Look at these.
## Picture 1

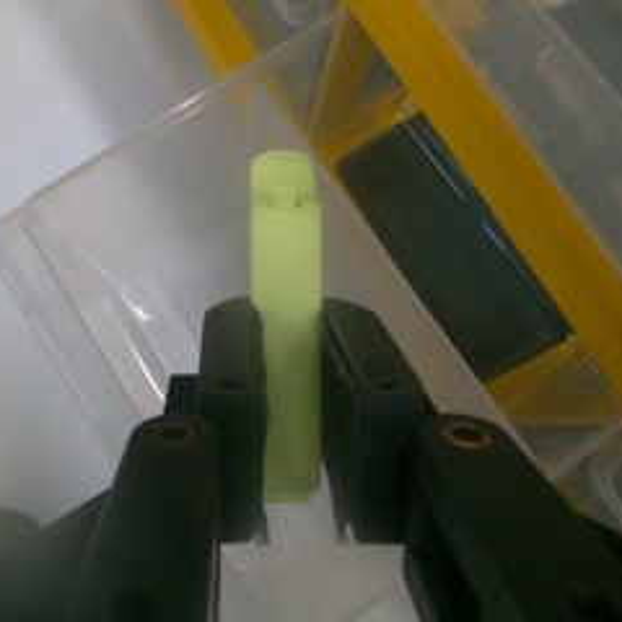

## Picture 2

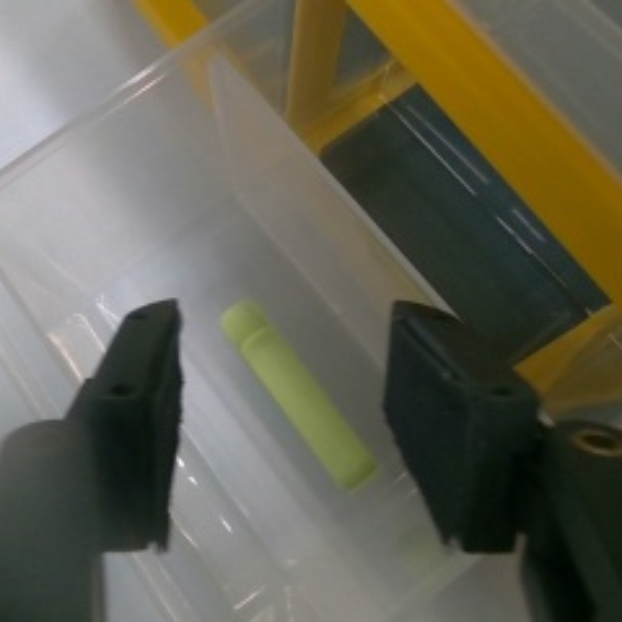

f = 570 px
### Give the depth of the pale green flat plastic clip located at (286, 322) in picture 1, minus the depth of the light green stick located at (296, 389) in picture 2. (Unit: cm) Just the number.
-8.6

